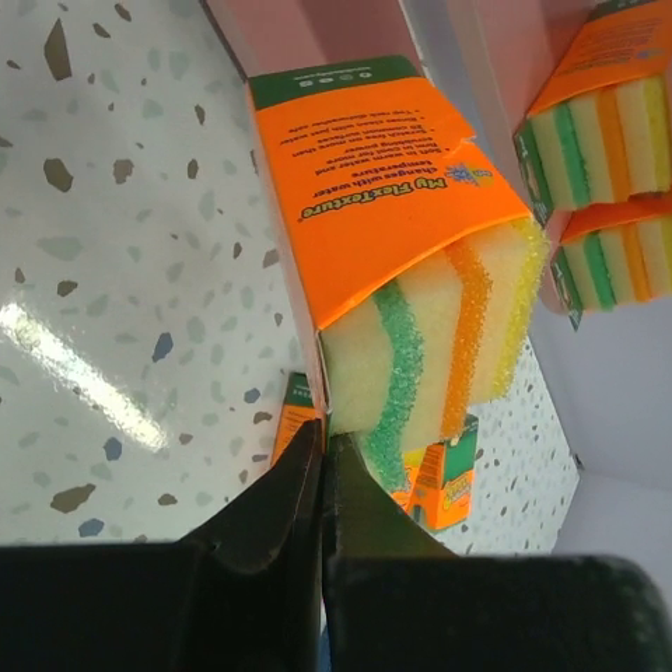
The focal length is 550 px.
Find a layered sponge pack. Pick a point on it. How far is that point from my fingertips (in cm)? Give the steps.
Where the fingertips would meet: pixel (327, 430), depth ≈ 14.8 cm
Layered sponge pack: pixel (412, 251), depth ≈ 12.3 cm
Ahead = object depth − fingertip depth = 12.3 − 14.8 = -2.5 cm
Right of the fingertips ≈ 2.1 cm
Down from the fingertips ≈ -4.4 cm
Total distance = √(ahead² + right² + down²) = √((-2.5)² + 2.1² + (-4.4)²) = 5.5 cm
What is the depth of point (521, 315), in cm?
14.5
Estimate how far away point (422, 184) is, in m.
0.14
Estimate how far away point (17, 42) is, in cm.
28.8
